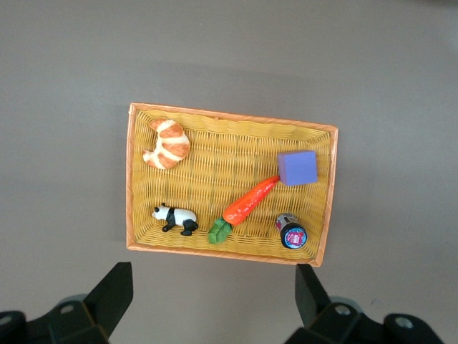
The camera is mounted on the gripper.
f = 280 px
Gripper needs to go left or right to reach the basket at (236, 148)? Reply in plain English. The lateral correction needed for the basket at (236, 148) is to the right.
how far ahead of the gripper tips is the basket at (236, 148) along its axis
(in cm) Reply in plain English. In the gripper's forward direction, the gap from the tips to the basket at (236, 148) measures 43 cm.
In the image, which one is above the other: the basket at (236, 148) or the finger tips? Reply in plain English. The basket at (236, 148) appears above the finger tips in the image.
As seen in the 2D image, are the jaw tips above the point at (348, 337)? Yes.
